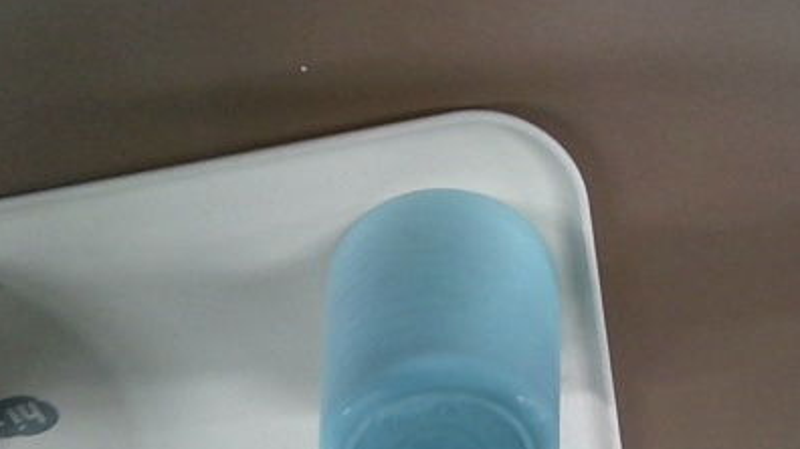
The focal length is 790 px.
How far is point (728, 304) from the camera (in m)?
0.269
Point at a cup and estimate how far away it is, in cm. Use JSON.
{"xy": [441, 385], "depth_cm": 16.6}
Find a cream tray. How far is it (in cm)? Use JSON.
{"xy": [152, 336], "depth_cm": 25.5}
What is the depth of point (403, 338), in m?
0.177
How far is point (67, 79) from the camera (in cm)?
22.1
